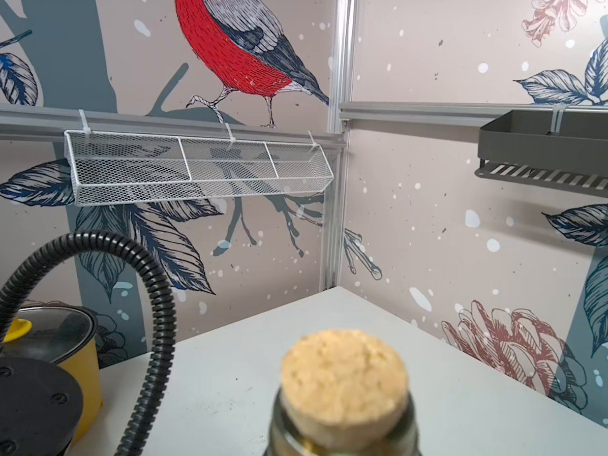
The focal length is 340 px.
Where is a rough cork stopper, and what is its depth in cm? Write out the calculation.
Pixel: (342, 375)
Opposite edges: (282, 390), (407, 390)
Size in pixels = 407 − 282 = 125 px
Real size ≈ 2.3 cm
Depth = focal length × real size / size in pixels = 340 × 2.3 / 125 = 6.3 cm
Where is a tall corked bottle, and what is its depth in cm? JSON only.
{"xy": [342, 428], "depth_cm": 5.6}
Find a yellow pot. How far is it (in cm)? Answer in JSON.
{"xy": [54, 331], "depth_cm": 43.9}
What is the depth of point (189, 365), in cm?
57.4
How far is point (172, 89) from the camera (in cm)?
58.0
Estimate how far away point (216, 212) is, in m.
0.692
